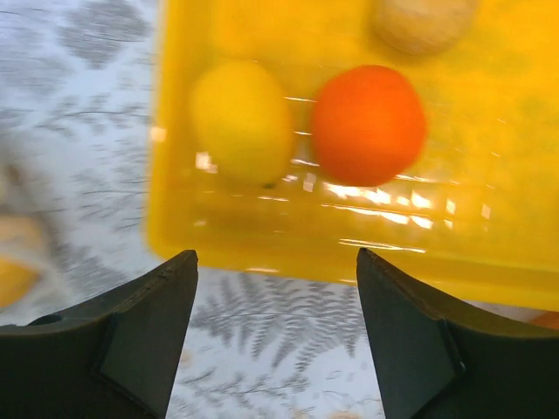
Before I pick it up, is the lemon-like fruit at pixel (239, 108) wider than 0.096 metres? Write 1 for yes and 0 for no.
0

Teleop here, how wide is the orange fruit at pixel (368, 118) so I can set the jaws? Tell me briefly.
It's about 0.068 metres across.

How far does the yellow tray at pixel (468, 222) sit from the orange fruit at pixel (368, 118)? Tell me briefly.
About 0.130 metres apart.

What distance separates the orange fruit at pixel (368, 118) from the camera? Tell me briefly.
Maybe 0.201 metres.

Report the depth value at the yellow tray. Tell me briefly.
Estimated at 0.265 metres.

